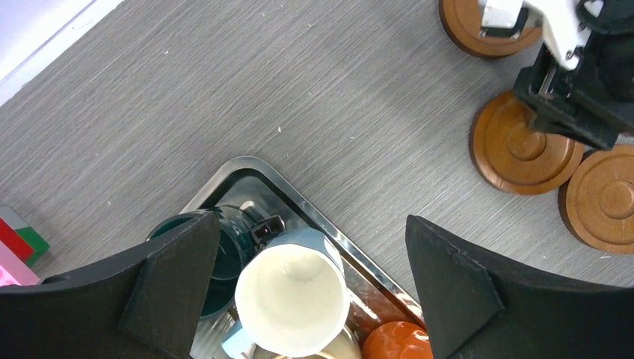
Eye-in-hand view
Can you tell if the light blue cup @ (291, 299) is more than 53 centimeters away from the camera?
No
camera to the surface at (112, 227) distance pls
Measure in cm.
Around 35.0 centimeters
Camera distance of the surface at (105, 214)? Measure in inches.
Around 13.8 inches
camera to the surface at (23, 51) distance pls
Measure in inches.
Around 13.4 inches
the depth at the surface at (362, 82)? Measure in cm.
Around 33.3 centimeters
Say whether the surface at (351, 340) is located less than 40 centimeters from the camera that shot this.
Yes
